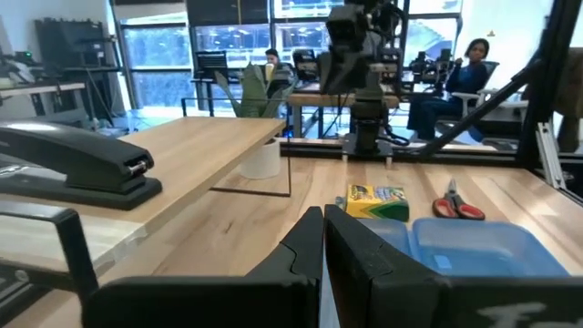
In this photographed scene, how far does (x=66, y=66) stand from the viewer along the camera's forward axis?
3.33 m

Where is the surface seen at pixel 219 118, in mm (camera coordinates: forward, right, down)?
(519, -131, -85)

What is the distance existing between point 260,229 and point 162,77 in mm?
4244

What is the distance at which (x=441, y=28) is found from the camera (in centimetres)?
341.3

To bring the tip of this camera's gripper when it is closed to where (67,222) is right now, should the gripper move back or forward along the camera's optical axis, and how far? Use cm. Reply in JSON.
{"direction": "forward", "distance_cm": 3.1}

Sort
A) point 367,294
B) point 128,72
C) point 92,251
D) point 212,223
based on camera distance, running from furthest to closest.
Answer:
point 128,72 > point 212,223 > point 92,251 > point 367,294

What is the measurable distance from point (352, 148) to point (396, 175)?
142mm

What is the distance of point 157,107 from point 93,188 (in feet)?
14.53

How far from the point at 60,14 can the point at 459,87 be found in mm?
4436

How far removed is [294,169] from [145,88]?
4186 millimetres

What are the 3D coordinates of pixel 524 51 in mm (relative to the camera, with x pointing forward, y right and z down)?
(3206, 2525, -1269)

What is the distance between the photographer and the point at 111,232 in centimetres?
18.0

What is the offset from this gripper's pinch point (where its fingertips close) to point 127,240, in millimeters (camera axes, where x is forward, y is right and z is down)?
(68, -112, 25)

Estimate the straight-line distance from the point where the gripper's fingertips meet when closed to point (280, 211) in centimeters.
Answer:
39.9

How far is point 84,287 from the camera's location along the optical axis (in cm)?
15.3

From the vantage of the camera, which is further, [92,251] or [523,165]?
[523,165]

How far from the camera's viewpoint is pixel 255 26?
3.55 metres

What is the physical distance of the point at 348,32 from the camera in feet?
1.55

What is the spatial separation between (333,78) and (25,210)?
1.334ft

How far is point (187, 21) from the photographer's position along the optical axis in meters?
3.69

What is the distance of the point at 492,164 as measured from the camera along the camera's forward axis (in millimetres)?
691

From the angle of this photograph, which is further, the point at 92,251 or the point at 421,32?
the point at 421,32

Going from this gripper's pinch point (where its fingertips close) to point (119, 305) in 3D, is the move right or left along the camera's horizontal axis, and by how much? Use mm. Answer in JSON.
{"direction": "left", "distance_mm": 32}

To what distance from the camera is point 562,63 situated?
0.59 metres

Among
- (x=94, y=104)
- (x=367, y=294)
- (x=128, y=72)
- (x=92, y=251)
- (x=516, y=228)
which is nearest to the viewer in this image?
(x=367, y=294)

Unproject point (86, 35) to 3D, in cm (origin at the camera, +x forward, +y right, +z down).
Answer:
(335.6, -238.5, -150.7)

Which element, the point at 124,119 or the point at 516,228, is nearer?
the point at 516,228
